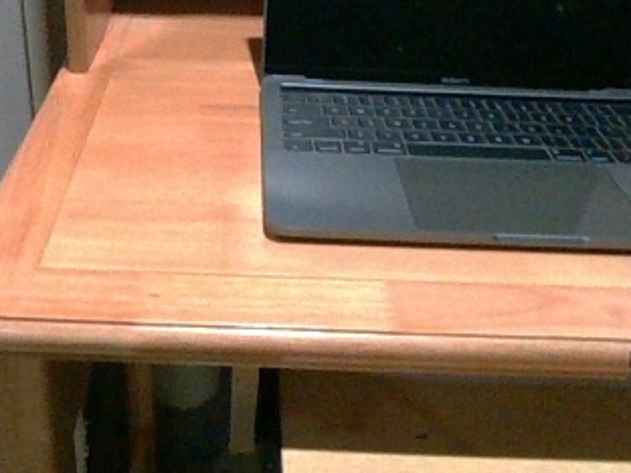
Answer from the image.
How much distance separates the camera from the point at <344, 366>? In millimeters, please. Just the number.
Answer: 368
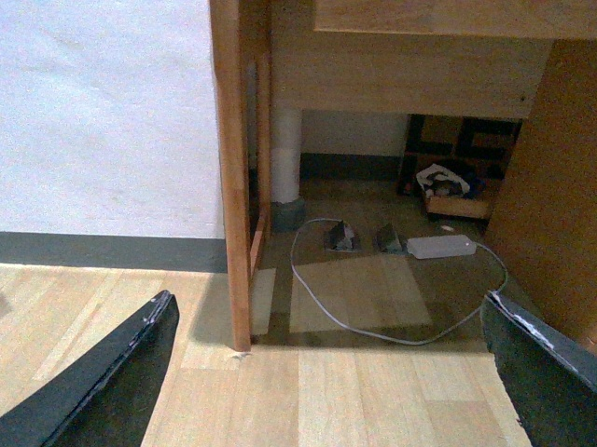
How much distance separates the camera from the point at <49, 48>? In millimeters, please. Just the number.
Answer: 746
